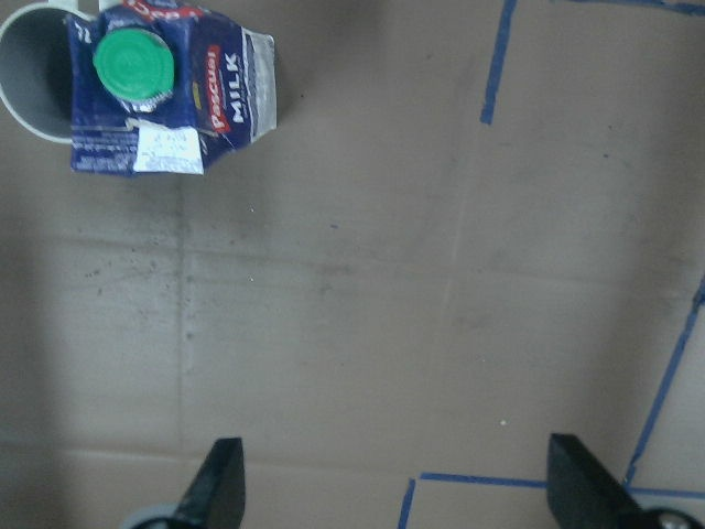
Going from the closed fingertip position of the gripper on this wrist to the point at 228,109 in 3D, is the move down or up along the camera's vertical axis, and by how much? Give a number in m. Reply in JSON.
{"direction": "up", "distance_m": 0.143}

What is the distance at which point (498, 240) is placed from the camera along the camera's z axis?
17.82 inches

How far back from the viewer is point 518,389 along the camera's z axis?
50.8cm

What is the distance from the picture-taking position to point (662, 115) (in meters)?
0.42

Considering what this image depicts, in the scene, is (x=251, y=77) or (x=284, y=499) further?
(x=284, y=499)

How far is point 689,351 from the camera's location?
49.7cm

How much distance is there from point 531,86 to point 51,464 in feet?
1.93

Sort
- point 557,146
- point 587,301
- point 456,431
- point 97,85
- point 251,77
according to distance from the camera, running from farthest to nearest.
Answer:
point 456,431 → point 587,301 → point 557,146 → point 251,77 → point 97,85

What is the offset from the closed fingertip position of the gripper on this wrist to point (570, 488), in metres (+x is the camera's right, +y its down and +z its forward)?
(0.043, -0.001, -0.031)

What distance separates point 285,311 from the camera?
47.2 cm

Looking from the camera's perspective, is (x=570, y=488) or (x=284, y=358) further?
(x=284, y=358)

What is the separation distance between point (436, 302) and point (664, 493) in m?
0.35

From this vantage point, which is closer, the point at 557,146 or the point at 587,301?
the point at 557,146

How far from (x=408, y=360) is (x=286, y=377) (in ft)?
0.39

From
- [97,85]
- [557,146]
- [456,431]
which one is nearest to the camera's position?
[97,85]

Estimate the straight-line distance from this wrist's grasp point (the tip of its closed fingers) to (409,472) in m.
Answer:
0.42

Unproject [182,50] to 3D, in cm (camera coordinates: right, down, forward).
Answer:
(-7.7, -9.7, 23.0)

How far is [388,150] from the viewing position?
0.42 m

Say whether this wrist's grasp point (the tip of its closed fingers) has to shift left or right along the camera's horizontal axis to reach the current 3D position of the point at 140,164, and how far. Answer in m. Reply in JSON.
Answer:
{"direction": "left", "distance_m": 0.114}

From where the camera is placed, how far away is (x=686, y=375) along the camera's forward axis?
507mm

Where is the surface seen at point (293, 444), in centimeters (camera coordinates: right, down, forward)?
(-6.2, 18.4, 52.6)

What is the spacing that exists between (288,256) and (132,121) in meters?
0.23

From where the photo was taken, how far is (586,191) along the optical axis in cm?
43.8

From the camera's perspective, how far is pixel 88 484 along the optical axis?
0.54 m

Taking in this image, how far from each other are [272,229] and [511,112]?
221mm

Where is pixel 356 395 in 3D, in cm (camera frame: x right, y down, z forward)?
(0.2, 12.7, 50.7)

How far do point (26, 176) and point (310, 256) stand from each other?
0.802ft
